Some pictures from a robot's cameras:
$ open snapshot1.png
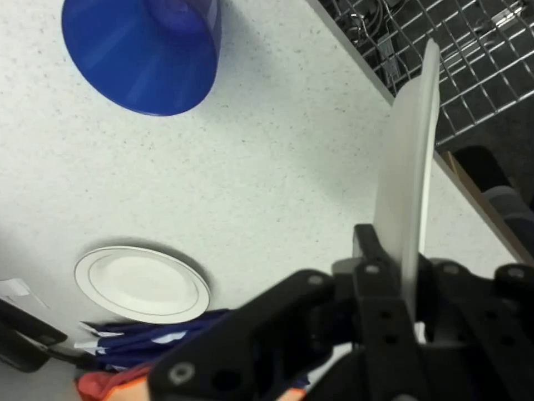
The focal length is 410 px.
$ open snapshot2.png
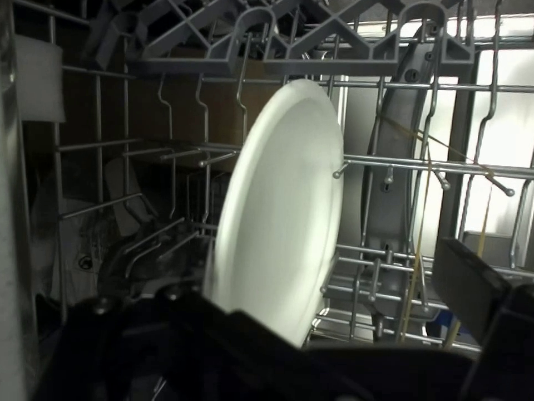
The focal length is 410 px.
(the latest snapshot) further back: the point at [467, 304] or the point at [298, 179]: The point at [298, 179]
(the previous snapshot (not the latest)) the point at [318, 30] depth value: 27.6 cm
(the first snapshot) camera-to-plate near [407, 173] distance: 14.4 cm
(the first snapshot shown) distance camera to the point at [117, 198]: 41.7 cm
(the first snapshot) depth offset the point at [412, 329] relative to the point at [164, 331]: -48.8 cm
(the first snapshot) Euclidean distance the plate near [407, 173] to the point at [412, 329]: 7.0 cm
